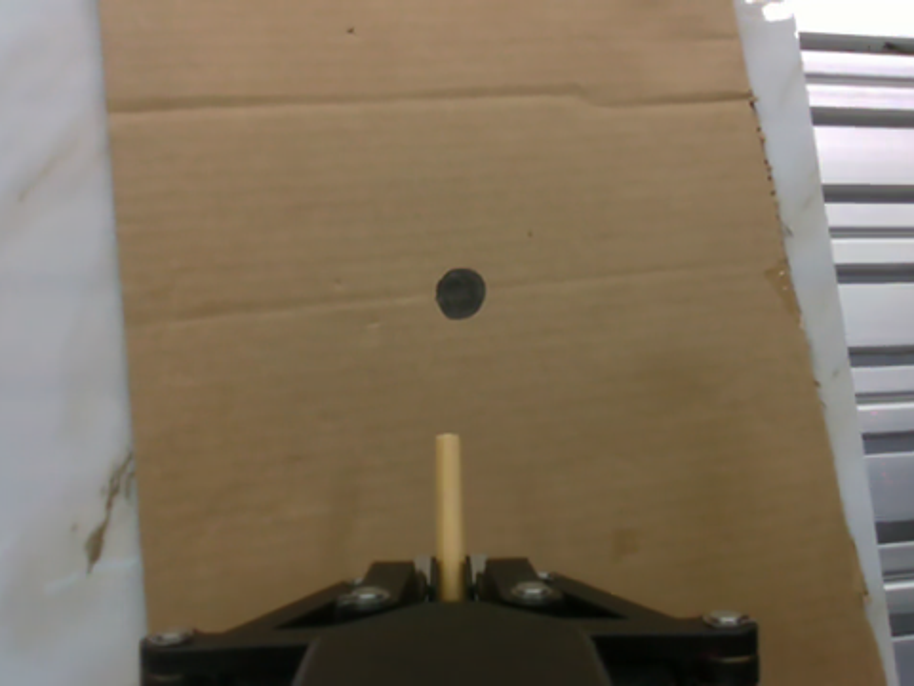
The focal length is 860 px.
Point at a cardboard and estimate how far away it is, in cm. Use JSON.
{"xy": [372, 143], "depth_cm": 36.5}
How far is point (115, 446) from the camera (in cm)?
32.6
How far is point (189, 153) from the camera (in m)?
0.350
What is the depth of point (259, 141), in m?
0.356
